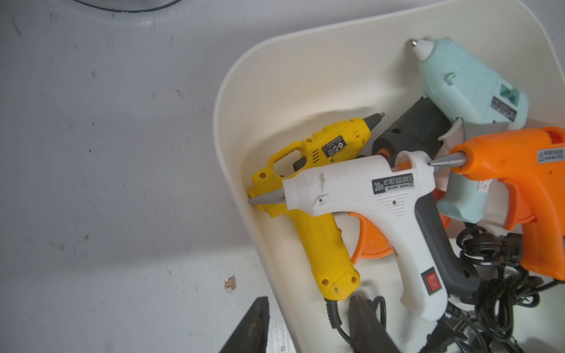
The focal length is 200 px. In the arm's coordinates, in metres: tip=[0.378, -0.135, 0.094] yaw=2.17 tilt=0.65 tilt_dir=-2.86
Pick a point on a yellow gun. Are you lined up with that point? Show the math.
Yellow gun: pixel (336, 143)
Where the gripper would land if lowered straight down: (269, 257)
Error right in the image ~ 0.045 m
Error up in the image ~ 0.083 m
Image right, in the arm's axes = (cos(yaw), sin(yaw)) = (cos(2.17), sin(2.17)) = (-0.564, 0.826)
Image up, in the arm's axes = (-sin(yaw), cos(yaw)) = (-0.826, -0.564)
Move = error right * image right + error up * image up = 0.045 * (-0.564, 0.826) + 0.083 * (-0.826, -0.564) = (-0.094, -0.010) m
New position = tip + move = (0.378, -0.135) + (-0.094, -0.010) = (0.284, -0.145) m
Length of the move = sqrt((-0.094)**2 + (-0.010)**2) = 0.095 m
Lined up (within 0.02 m)? 0.095 >= 0.02, so no
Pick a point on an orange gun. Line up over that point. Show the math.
Orange gun: pixel (521, 157)
Where the gripper would land if lowered straight down: (269, 257)
Error right in the image ~ 0.149 m
Error up in the image ~ 0.068 m
Image right, in the arm's axes = (cos(yaw), sin(yaw)) = (cos(2.17), sin(2.17)) = (-0.564, 0.826)
Image up, in the arm's axes = (-sin(yaw), cos(yaw)) = (-0.826, -0.564)
Move = error right * image right + error up * image up = 0.149 * (-0.564, 0.826) + 0.068 * (-0.826, -0.564) = (-0.140, 0.085) m
New position = tip + move = (0.378, -0.135) + (-0.140, 0.085) = (0.238, -0.050) m
Length of the move = sqrt((-0.140)**2 + 0.085**2) = 0.164 m
Lined up already (within 0.02 m)? 0.164 >= 0.02, so no
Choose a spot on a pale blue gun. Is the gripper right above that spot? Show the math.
Pale blue gun: pixel (483, 104)
Where the gripper would land if lowered straight down: (269, 257)
Error right in the image ~ 0.147 m
Error up in the image ~ 0.108 m
Image right, in the arm's axes = (cos(yaw), sin(yaw)) = (cos(2.17), sin(2.17)) = (-0.564, 0.826)
Image up, in the arm's axes = (-sin(yaw), cos(yaw)) = (-0.826, -0.564)
Move = error right * image right + error up * image up = 0.147 * (-0.564, 0.826) + 0.108 * (-0.826, -0.564) = (-0.172, 0.061) m
New position = tip + move = (0.378, -0.135) + (-0.172, 0.061) = (0.206, -0.074) m
Length of the move = sqrt((-0.172)**2 + 0.061**2) = 0.182 m
Lined up (within 0.02 m)? 0.182 >= 0.02, so no
